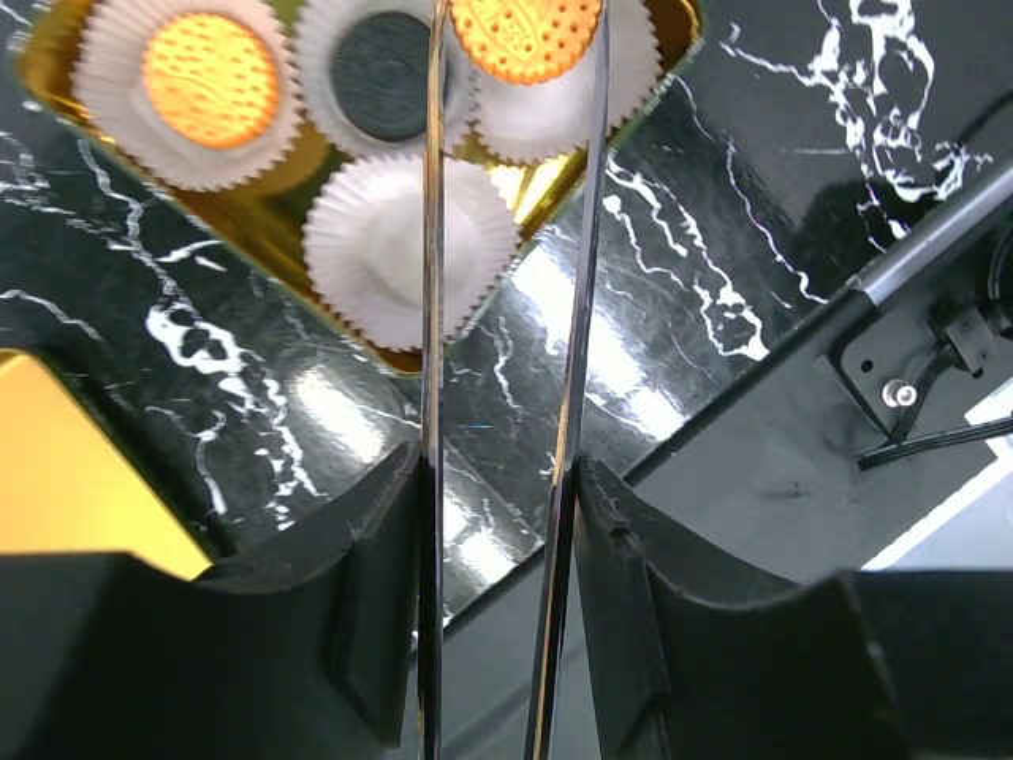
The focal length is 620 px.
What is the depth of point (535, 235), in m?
0.234
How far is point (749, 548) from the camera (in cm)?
31.3
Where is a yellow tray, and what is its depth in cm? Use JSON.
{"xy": [258, 217], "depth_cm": 25.2}
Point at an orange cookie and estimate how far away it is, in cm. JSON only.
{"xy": [523, 40], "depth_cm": 19.2}
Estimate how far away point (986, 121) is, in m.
0.276
